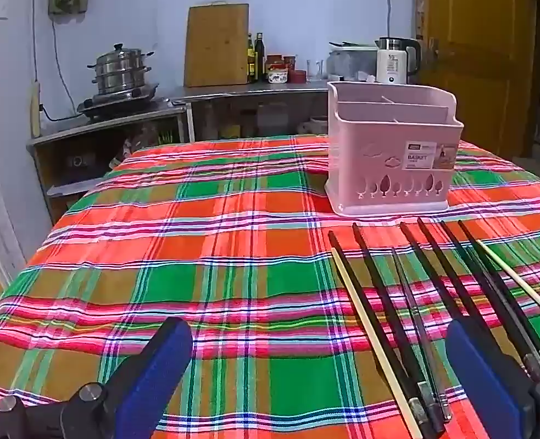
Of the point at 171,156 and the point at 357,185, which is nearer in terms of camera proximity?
the point at 357,185

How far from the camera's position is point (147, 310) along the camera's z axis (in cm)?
26.1

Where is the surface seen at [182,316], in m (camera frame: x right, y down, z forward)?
(-0.071, 0.075, 0.254)

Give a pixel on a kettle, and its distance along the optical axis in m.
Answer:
(394, 61), 1.330 m

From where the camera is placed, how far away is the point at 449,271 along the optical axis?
0.269 metres

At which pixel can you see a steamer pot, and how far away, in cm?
(122, 70), 129.1 cm

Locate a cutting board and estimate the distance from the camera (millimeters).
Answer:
[215,45], 1558 millimeters

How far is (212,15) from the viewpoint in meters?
1.496

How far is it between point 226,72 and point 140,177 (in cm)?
129.3

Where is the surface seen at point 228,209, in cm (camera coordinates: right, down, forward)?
(-5.0, -1.2, 40.0)

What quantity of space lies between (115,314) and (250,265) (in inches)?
5.09

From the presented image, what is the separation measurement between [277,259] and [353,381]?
145mm

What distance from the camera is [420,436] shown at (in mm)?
145

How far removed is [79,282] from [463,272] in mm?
365

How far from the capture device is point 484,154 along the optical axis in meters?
0.527

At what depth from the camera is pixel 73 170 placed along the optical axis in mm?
1404

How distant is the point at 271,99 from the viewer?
1673mm

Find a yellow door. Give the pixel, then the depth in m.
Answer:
(473, 23), 1.351 m

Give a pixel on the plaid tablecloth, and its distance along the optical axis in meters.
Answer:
(215, 254), 0.322 meters

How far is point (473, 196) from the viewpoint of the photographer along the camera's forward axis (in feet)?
1.319

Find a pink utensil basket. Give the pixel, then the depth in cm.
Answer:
(391, 155), 34.4 cm

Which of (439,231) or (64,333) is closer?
(64,333)

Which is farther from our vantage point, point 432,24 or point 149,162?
point 432,24
